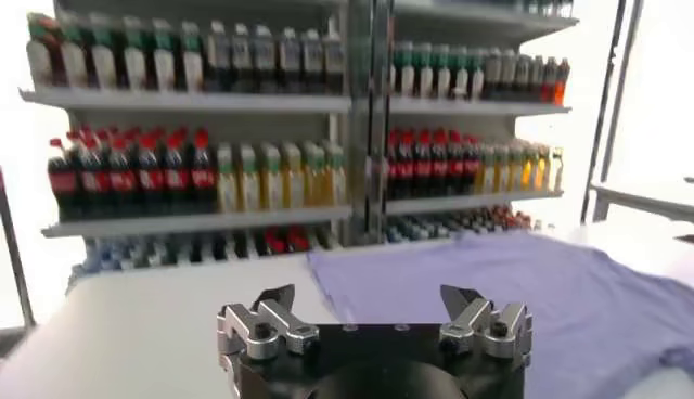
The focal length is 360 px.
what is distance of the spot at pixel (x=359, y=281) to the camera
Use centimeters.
about 47.0 cm
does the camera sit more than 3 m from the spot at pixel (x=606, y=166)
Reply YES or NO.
NO
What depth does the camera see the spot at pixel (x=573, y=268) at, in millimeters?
about 540 mm
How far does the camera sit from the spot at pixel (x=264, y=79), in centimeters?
about 77.6 cm
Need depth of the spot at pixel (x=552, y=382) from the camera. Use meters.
about 0.329 m
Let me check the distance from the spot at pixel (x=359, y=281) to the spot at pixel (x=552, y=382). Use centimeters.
about 23.3 cm
